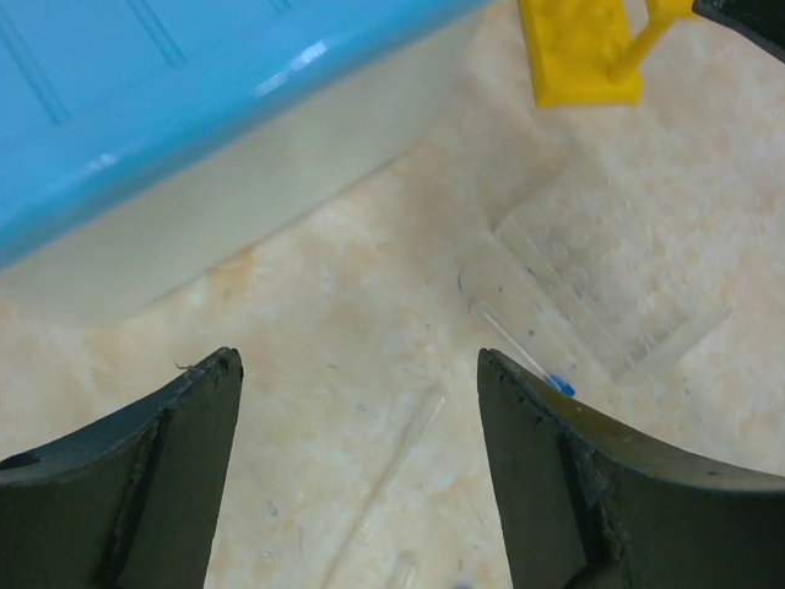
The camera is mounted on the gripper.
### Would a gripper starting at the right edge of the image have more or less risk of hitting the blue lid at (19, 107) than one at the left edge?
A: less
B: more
A

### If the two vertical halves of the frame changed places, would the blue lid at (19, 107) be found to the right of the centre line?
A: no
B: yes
B

